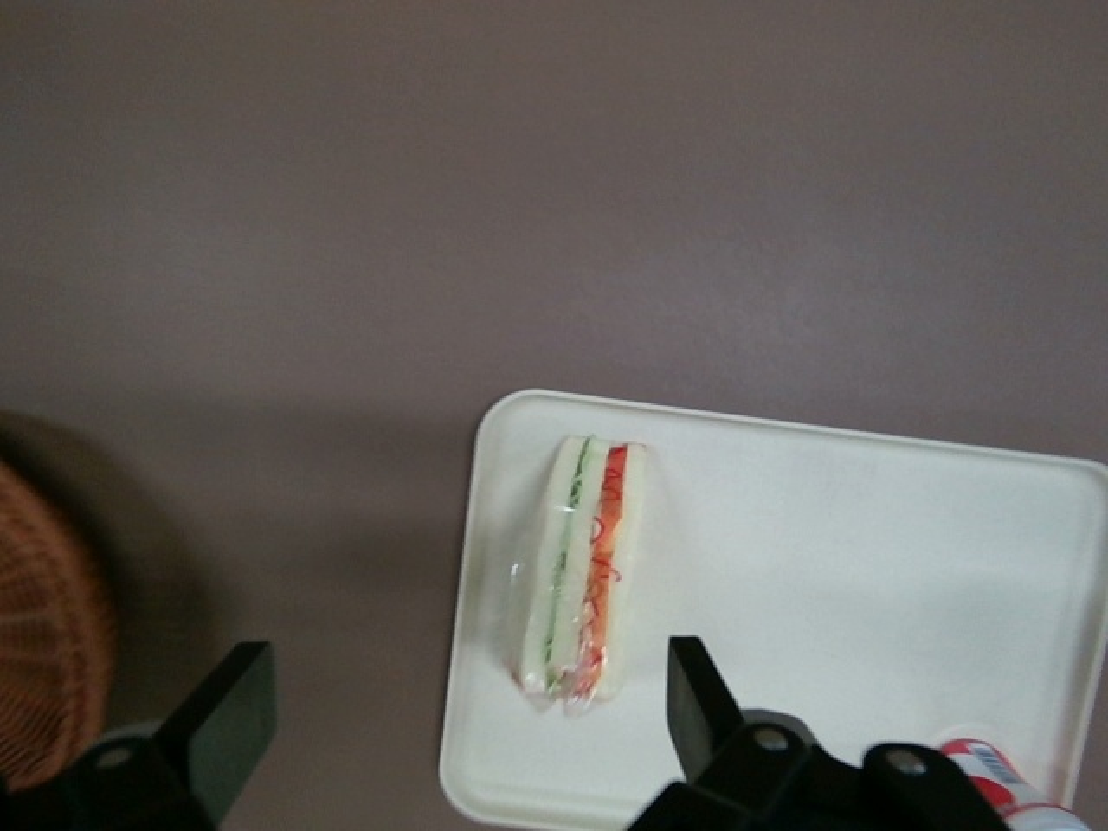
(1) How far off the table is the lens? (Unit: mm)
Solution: 397 mm
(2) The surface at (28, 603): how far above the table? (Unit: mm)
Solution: 18 mm
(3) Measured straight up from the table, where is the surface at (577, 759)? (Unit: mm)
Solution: 0 mm
